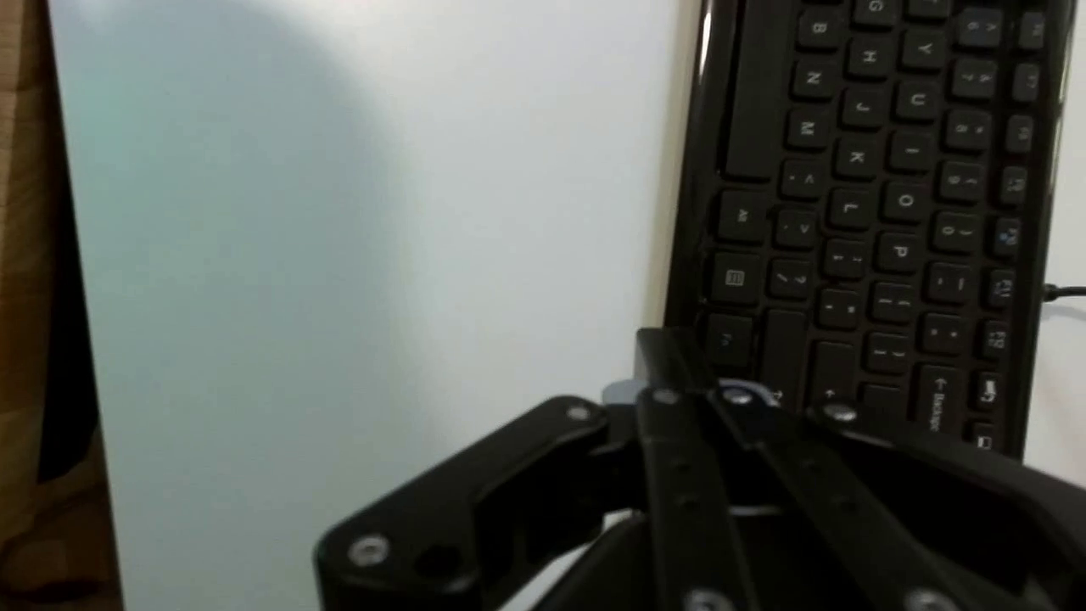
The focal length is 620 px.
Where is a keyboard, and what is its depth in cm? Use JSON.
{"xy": [857, 211], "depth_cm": 23.3}
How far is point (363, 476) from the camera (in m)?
0.25
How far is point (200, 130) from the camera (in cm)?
25.4
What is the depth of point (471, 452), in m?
0.11
